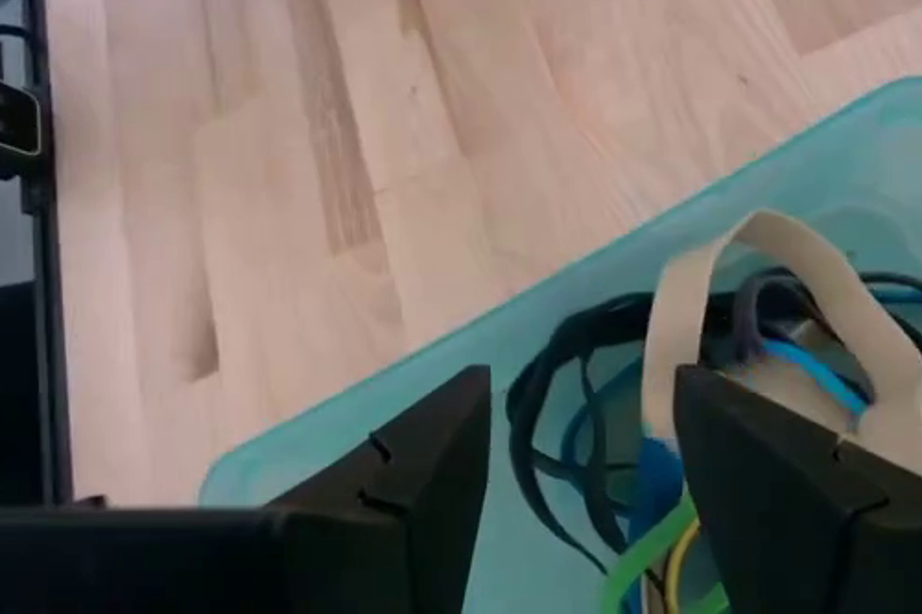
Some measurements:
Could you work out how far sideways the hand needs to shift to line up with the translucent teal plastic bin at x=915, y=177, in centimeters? Right: 13 cm
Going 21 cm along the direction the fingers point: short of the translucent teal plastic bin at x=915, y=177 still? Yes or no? No
